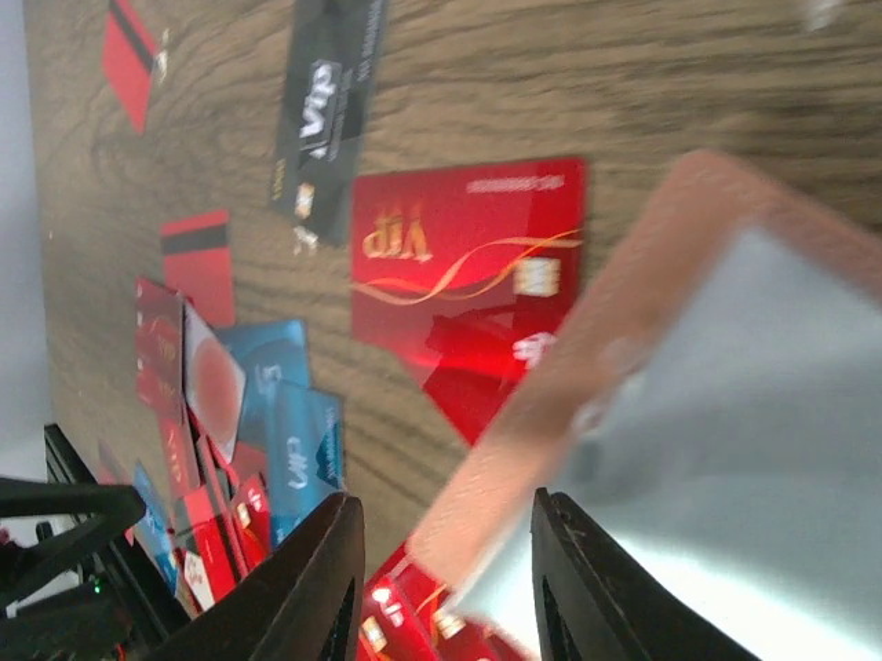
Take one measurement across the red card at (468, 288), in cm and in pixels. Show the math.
True size ≈ 7.5 cm
Endpoints: (468, 168), (468, 442)
Size in pixels = 442 - 168 = 274 px
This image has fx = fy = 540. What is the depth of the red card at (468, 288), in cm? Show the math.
Depth = focal length · true size / size in pixels = 540 · 7.5 / 274 = 14.8 cm
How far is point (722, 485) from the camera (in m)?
0.10
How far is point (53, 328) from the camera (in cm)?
54.4
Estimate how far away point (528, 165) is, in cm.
12.9
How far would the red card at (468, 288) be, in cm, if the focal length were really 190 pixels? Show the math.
Depth = focal length · true size / size in pixels = 190 · 7.5 / 274 = 5.2 cm
